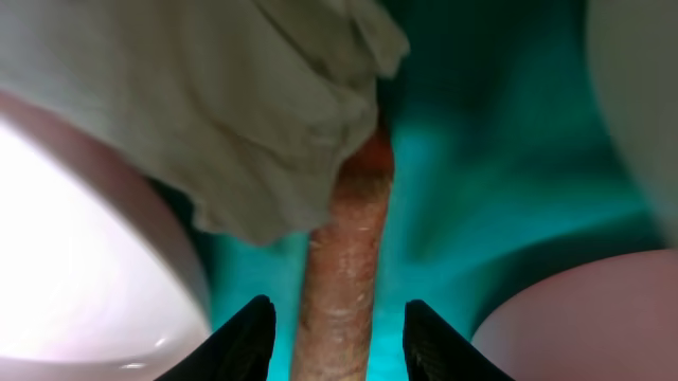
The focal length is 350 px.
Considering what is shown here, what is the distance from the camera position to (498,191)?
8.7cm

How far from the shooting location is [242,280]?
0.377ft

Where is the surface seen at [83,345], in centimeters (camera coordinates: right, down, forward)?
(-10.9, 6.5, 14.4)

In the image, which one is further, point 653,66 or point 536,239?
point 536,239

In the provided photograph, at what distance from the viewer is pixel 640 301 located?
80 mm

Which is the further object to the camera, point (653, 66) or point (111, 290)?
point (111, 290)

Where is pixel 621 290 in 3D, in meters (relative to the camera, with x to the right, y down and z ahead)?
(0.070, 0.025, 0.085)

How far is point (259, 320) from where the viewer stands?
80 mm

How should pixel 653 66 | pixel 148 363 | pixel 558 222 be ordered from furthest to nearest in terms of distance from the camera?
1. pixel 148 363
2. pixel 558 222
3. pixel 653 66

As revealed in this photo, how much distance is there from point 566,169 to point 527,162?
0.033ft

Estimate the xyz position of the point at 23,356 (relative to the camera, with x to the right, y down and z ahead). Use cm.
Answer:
(-14.0, 7.3, 15.2)

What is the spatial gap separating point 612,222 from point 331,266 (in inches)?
3.00

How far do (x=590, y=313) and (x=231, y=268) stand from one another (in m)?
0.101

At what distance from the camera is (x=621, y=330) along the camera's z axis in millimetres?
78

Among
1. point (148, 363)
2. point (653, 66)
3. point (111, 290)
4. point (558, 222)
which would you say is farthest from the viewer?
point (148, 363)

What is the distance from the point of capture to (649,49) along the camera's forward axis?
6.4 cm

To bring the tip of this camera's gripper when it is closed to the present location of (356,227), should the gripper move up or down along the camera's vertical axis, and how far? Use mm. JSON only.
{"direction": "up", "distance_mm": 26}

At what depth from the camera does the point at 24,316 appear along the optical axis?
0.134m

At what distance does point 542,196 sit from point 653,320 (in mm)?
35

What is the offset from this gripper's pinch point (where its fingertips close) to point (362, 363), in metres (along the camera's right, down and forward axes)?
(0.008, 0.016, 0.004)

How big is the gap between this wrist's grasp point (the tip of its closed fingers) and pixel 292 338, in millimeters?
48

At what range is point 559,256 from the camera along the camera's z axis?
9.9 centimetres

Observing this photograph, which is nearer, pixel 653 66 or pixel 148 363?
pixel 653 66

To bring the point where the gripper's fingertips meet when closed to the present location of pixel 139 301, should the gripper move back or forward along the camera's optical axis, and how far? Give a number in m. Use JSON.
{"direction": "forward", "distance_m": 0.026}

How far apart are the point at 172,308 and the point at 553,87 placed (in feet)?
0.433

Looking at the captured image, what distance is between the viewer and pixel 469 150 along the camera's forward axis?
81 millimetres

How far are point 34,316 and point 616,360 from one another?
0.189 meters
